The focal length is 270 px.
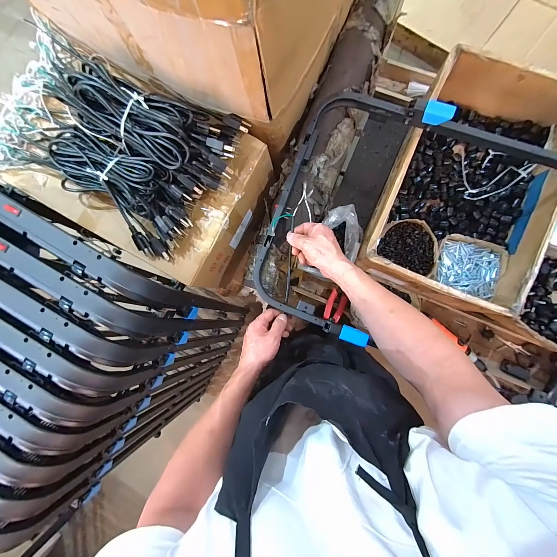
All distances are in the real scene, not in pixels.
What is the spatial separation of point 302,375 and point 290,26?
0.526m

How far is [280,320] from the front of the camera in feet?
1.908

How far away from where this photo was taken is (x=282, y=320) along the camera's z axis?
1.907 ft

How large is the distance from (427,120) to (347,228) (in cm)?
26.2

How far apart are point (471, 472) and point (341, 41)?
80.8cm

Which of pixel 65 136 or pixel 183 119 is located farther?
pixel 65 136

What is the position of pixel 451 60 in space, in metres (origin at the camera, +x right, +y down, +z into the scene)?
(0.383, -0.482, 0.606)

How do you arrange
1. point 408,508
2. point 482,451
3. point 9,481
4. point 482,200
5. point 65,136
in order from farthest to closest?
point 482,200, point 65,136, point 9,481, point 482,451, point 408,508

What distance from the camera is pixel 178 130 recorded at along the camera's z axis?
0.488 m

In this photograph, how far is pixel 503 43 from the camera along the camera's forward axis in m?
1.351

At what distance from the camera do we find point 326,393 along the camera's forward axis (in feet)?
1.226

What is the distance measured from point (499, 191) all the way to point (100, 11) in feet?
3.053

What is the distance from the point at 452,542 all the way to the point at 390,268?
1.572 ft

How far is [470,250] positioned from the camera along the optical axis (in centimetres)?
69.3

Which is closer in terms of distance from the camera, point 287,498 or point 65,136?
point 287,498

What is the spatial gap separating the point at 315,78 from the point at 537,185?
2.007ft

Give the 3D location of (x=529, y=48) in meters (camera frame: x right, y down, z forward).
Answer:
(1.240, -1.136, 1.357)

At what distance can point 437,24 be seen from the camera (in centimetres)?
147.9

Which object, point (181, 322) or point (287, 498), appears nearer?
point (287, 498)

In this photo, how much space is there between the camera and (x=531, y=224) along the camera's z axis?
64.2cm

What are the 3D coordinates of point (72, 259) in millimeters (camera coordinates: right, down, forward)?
(-345, -32, 458)

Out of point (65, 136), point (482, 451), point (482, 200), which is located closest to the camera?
point (482, 451)

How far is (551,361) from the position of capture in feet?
2.435
